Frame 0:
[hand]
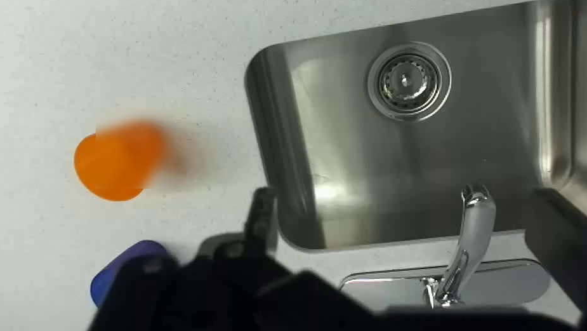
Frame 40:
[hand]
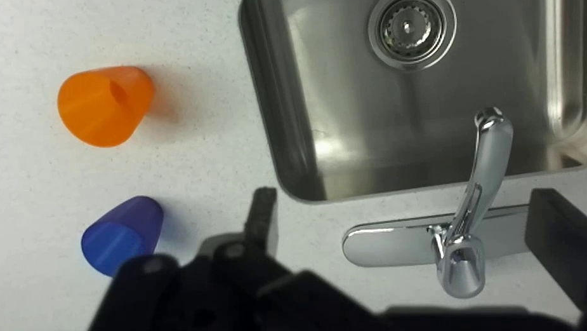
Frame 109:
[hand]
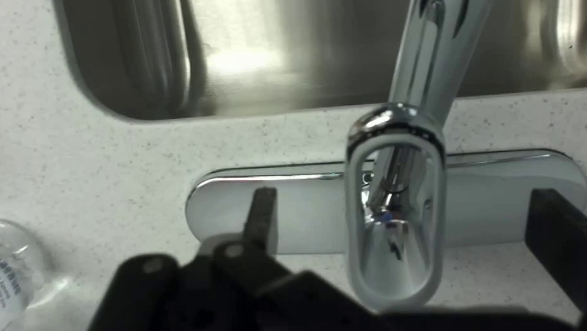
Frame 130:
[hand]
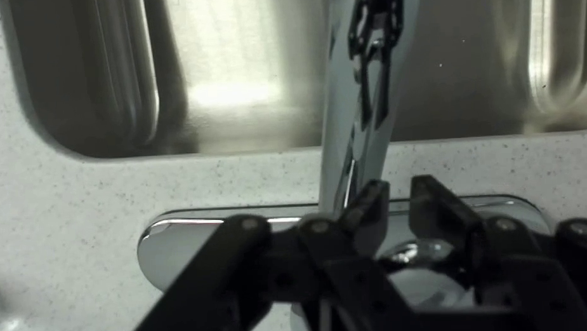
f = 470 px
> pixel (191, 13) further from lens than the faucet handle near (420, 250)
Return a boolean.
true
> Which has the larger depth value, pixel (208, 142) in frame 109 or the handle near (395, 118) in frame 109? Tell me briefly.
It's pixel (208, 142) in frame 109.
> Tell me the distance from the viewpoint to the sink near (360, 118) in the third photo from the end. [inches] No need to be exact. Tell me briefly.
About 26 inches.
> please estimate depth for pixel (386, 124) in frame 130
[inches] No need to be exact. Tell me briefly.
7 inches.
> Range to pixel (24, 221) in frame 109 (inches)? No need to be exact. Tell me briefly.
Its depth is about 13 inches.
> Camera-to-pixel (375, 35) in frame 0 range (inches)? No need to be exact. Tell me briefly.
I'd say 25 inches.
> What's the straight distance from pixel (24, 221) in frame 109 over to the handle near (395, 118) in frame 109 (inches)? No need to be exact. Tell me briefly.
12 inches
